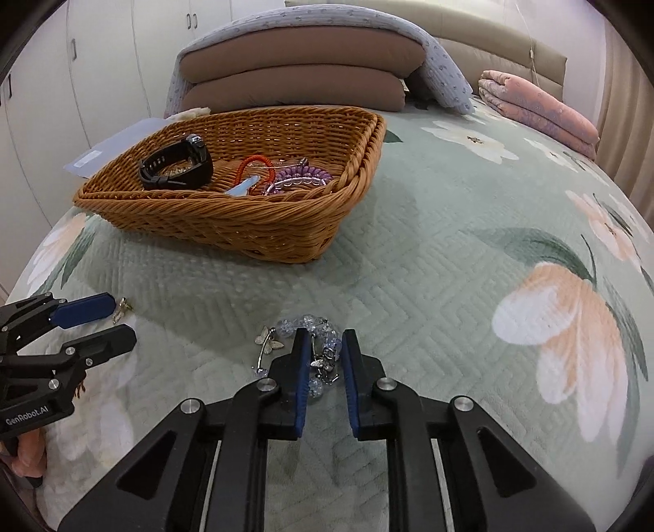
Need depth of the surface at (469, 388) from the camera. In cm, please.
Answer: The camera is 10.4 cm from the surface at (469, 388).
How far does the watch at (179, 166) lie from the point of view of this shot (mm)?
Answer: 194 mm, roughly.
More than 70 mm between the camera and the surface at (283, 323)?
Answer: yes
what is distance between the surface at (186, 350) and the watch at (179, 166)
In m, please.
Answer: Estimated: 0.172 m.
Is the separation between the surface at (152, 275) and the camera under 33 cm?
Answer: yes
